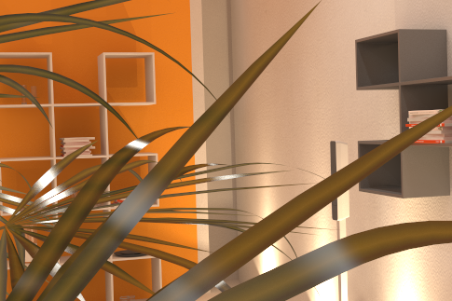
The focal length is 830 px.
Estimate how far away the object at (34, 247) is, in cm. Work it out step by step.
Endpoints: (26, 230), (26, 266)
Real span ≈ 27.1 cm
Apparent span = 266 − 230 = 36 px
Depth = focal length × real span / apparent span = 830 × 27.1 / 36 = 624.8 cm
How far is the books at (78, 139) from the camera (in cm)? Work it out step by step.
Endpoints: (62, 140), (95, 138)
Real span ≈ 25.9 cm
Apparent span = √((95 − 62)² + (140 − 138)²) = 33 px
Depth = focal length × real span / apparent span = 830 × 25.9 / 33 = 651.4 cm
